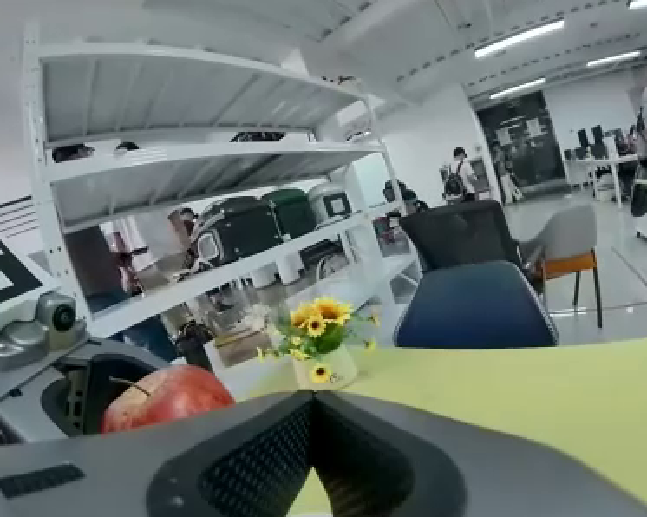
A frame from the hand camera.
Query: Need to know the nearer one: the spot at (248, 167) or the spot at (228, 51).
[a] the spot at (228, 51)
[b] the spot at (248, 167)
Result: b
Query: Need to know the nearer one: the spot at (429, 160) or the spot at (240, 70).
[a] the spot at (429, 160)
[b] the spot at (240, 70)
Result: b
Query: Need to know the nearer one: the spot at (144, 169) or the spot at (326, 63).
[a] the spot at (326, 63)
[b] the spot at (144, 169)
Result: b
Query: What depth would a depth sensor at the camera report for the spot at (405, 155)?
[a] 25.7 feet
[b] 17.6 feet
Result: b
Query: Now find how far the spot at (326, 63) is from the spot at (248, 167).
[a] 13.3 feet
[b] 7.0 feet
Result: b
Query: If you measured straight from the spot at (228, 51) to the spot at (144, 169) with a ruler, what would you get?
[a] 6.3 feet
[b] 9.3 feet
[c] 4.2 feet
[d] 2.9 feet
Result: a
